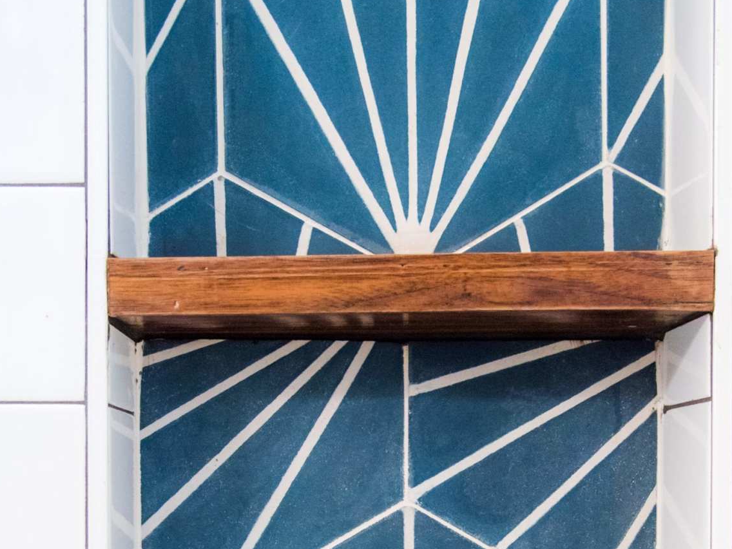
**How long do you think the dark wood shelf edge at pixel (410,294) is? Tell me briefly.**
About 0.290 m, I think.

